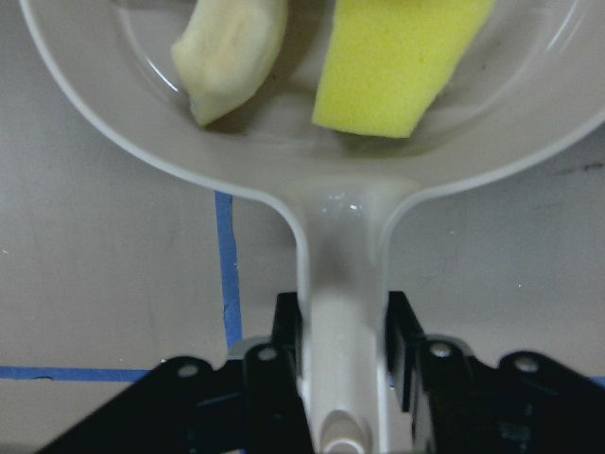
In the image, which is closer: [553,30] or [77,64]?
[77,64]

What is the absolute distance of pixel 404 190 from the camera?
0.485 feet

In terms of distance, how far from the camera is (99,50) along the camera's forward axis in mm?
163

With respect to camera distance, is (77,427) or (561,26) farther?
(561,26)

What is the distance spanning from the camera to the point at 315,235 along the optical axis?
0.15 metres

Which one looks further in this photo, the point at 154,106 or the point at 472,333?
the point at 472,333

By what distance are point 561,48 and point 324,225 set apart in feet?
0.38

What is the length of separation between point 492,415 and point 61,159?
229 millimetres

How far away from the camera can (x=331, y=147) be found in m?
0.19

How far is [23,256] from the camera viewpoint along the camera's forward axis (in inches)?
9.46

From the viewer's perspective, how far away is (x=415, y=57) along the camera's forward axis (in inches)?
6.14

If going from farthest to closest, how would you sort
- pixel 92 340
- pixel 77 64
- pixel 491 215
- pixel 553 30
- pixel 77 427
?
pixel 92 340
pixel 491 215
pixel 553 30
pixel 77 64
pixel 77 427

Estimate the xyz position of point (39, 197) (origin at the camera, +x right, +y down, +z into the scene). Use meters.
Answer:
(-0.142, -0.015, 0.232)

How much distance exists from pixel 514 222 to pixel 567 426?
0.16 m

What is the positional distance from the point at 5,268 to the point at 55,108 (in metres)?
0.10

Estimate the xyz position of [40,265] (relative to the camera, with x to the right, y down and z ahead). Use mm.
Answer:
(-148, 22, 242)

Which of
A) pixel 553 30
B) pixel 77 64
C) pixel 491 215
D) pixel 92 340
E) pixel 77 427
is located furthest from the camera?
pixel 92 340

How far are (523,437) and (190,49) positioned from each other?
0.537 feet

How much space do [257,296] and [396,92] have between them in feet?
0.45

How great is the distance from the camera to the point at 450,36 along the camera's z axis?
5.95 inches

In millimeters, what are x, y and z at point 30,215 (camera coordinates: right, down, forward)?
(-148, -6, 235)

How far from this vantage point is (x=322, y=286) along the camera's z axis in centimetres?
14.5

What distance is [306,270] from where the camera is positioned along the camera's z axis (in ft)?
0.48
